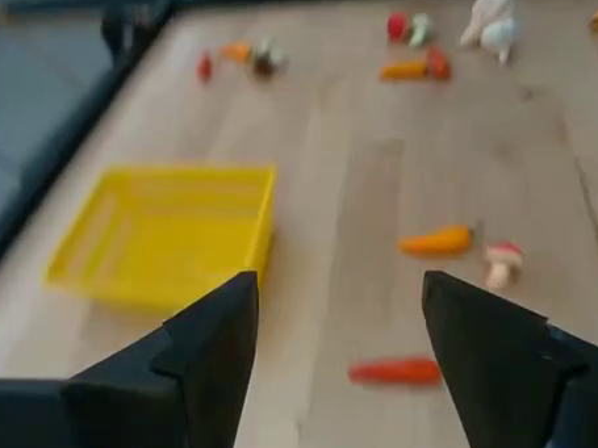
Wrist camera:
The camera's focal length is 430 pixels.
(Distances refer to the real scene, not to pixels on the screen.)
The Euclidean distance from point (465, 11) to point (195, 197) measures 40.0 centimetres.
Of point (126, 313) and point (571, 356), the more distant from the viewpoint is point (126, 313).
Of point (82, 74) and point (465, 11), the one with the larger depth is point (82, 74).
The distance between the camera and point (245, 251) comes out to 34.2 centimetres.
The distance separating point (571, 356) and point (82, 74) is roughly 267.9 centimetres.
Relative to the camera, point (335, 392) sits at a depth of 26.8 centimetres.
Measured point to point, point (335, 392) and point (126, 313) are 17.2 centimetres apart.
